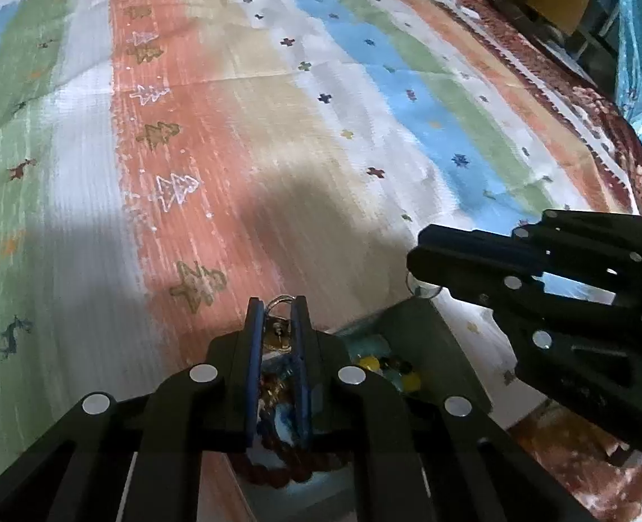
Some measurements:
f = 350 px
how far pixel (249, 418) from pixel (196, 38)
Report lengths in cm. Answer in JSON. -> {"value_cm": 44.1}
How far does the camera sit from pixel (220, 477) in cm? Answer in JSON. -> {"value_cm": 17.3}
Relative to pixel (249, 418), how far back does pixel (162, 221) sit in cm? Answer in JSON. -> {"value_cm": 16.4}
At what distance from the camera does pixel (196, 38) appear in cm? Answer in JSON. -> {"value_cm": 34.9}
